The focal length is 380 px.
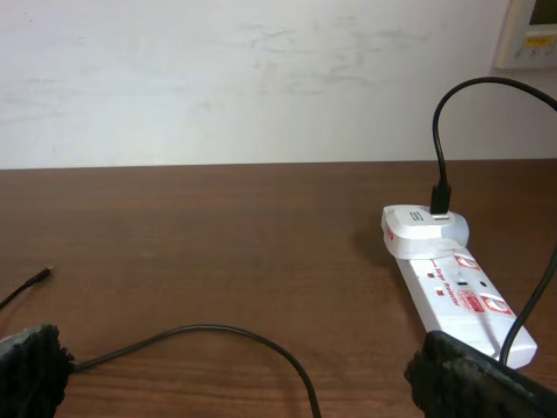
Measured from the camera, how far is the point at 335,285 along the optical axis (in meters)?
0.368

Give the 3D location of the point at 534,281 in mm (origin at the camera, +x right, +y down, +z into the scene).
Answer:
(238, 68, 375)

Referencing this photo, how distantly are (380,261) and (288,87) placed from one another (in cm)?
29.7

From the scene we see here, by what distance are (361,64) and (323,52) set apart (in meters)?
0.058

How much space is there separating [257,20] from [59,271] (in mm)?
404

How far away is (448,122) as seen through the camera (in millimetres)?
599

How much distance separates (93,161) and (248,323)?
0.437 meters

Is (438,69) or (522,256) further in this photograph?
(438,69)

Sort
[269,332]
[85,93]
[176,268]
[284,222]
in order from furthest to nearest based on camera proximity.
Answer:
[85,93]
[284,222]
[176,268]
[269,332]

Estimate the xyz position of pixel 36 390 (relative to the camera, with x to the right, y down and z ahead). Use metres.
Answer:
(-0.054, 0.040, 0.078)

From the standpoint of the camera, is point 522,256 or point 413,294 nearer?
point 413,294

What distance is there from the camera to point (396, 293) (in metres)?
0.360

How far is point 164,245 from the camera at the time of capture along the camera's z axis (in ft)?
1.377

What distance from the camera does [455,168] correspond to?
1.954 feet

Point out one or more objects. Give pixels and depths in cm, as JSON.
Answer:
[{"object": "blocky white adapter", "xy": [426, 226], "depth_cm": 35.4}]

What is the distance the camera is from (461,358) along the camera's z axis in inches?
3.17

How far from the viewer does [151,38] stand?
20.20 inches

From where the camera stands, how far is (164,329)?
1.034ft
